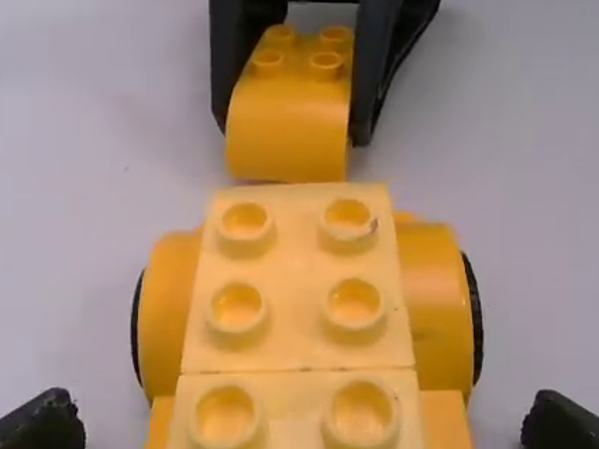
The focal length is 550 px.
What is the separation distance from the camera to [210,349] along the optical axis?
75 millimetres

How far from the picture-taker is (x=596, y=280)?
0.424 feet

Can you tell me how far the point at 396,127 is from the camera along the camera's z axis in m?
0.175

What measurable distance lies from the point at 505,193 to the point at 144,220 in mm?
100

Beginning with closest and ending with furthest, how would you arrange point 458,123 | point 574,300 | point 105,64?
point 574,300 < point 458,123 < point 105,64

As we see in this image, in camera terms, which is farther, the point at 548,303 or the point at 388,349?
the point at 548,303

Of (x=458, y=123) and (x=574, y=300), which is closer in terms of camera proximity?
(x=574, y=300)

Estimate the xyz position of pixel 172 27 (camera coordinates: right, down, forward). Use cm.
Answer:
(-5.4, -8.4, 23.4)

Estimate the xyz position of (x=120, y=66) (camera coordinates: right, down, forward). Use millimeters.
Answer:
(-70, -61, 213)

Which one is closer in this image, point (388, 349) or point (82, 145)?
point (388, 349)

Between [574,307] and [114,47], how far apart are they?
7.63 inches

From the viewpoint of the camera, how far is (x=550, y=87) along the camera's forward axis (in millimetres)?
185

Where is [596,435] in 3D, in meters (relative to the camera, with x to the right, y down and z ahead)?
(0.040, 0.029, 0.074)

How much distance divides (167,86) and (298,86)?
0.075 metres

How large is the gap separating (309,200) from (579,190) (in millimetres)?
95

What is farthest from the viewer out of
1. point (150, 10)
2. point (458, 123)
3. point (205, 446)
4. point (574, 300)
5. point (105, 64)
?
point (150, 10)

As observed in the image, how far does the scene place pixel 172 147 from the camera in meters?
0.175

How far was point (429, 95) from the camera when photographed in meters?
0.186

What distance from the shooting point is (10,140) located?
0.601 feet

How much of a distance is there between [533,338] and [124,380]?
0.089m

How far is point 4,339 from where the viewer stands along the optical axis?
0.418 feet

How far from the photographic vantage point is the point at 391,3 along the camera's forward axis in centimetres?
13.9

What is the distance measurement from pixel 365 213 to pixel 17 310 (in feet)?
0.307
